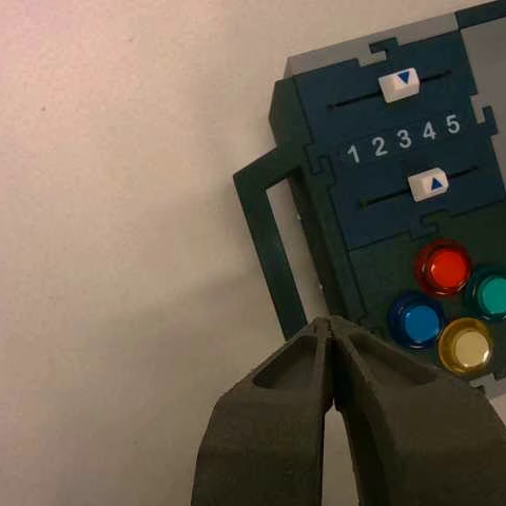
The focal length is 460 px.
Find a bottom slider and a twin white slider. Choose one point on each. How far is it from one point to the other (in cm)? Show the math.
Bottom slider: at (429, 185), depth ~ 24.1 cm
Twin white slider: at (400, 85), depth ~ 23.6 cm
Offset across the image ~ 5.3 cm
Depth offset = 24.1 - 23.6 = 0.5 cm
Straight-line distance = sqrt(offset across the image**2 + depth offset**2) = sqrt(5.3**2 + 0.5**2) = 5.3 cm
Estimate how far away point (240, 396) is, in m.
0.085
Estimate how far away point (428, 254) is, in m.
0.254
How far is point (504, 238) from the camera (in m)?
0.263
